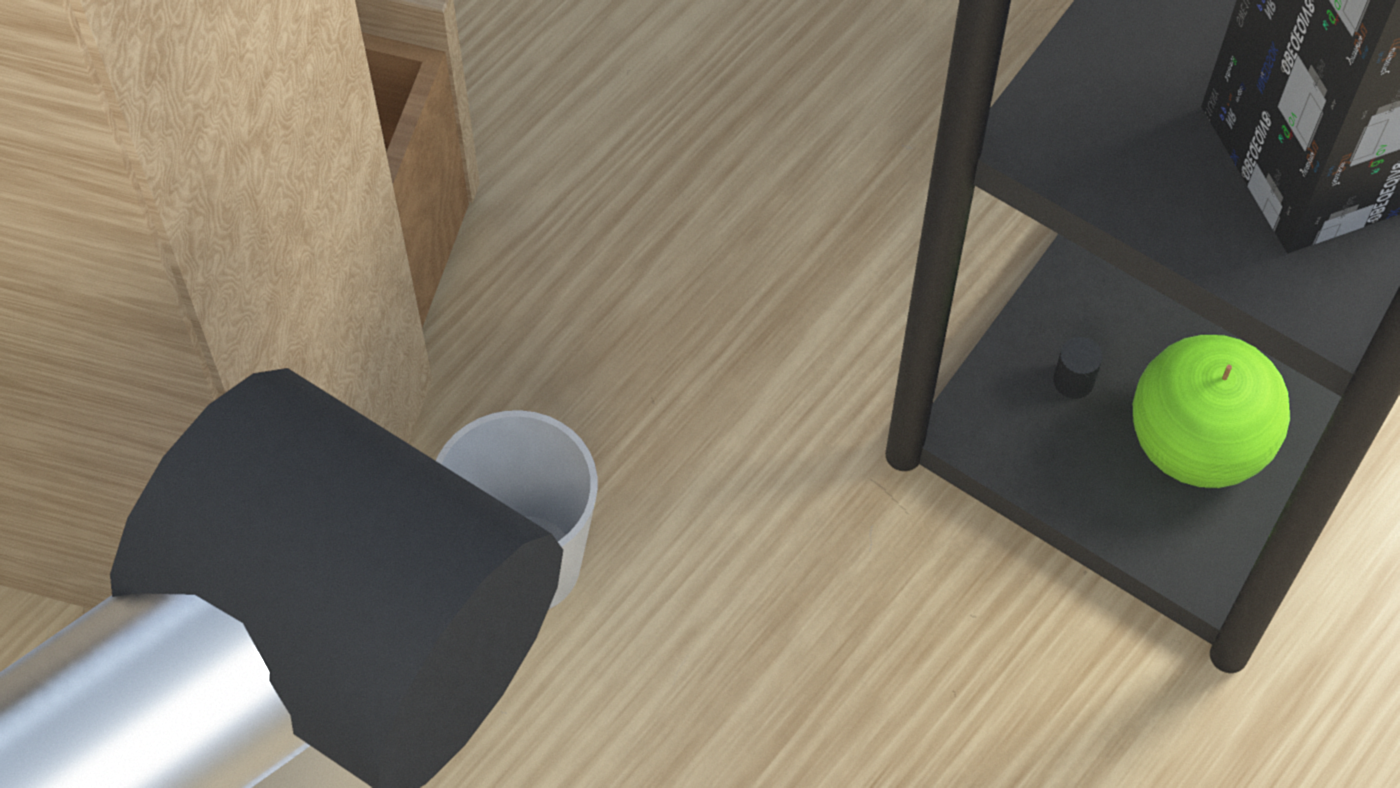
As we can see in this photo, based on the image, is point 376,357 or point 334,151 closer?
point 334,151

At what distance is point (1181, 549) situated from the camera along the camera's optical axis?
109.1 centimetres

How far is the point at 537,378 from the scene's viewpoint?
115.0cm

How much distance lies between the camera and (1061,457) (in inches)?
43.77

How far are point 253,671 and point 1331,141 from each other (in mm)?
407

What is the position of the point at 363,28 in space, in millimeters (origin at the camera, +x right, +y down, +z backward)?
(-151, -164, -1075)

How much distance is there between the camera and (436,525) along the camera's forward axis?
654mm

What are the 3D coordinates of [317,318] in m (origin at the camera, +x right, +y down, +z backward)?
(-0.149, -0.029, -0.936)

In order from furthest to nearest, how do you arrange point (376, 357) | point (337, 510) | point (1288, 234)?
point (376, 357), point (1288, 234), point (337, 510)

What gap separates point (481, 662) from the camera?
2.233ft

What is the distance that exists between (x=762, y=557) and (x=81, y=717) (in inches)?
19.69

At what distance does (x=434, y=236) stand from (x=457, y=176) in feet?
0.115

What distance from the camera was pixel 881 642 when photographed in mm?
1088

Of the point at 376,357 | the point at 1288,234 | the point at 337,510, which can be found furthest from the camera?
the point at 376,357

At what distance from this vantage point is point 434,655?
2.098ft

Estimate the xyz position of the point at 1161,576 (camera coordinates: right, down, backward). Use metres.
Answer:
(0.209, 0.083, -1.084)

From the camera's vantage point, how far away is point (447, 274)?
1.176 meters

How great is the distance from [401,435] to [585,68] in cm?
23.5

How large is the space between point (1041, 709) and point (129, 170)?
20.63 inches

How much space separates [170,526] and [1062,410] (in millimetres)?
564

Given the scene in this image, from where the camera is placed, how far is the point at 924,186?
1201 mm
